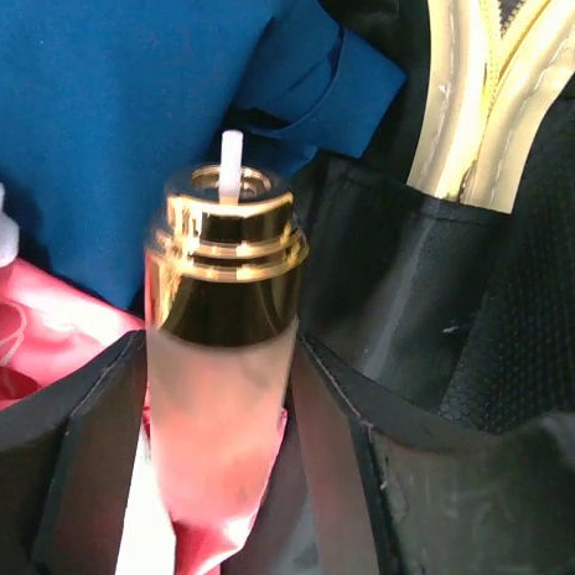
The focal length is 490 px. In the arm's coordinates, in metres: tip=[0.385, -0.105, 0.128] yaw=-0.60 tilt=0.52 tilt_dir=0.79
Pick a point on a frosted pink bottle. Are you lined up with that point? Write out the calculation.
Frosted pink bottle: at (217, 364)
Going straight down, the gripper lands at: (217, 341)
Gap right in the picture ≈ -0.002 m
Gap up in the picture ≈ 0.007 m, after correcting for the viewing angle (in raw pixels, the point is below the landing spot)
Picture right, in the arm's axes = (cos(yaw), sin(yaw)) = (cos(-0.60), sin(-0.60)) = (0.825, -0.565)
Picture up, in the arm's axes = (-sin(yaw), cos(yaw)) = (0.565, 0.825)
Move = gap right × picture right + gap up × picture up = -0.002 × (0.825, -0.565) + 0.007 × (0.565, 0.825) = (0.002, 0.007) m
Target = tip + move = (0.385, -0.105) + (0.002, 0.007) = (0.387, -0.098) m
Length of the move = √(0.002² + 0.007²) = 0.007 m
Lined up (within 0.02 m)? 0.007 < 0.02, so yes
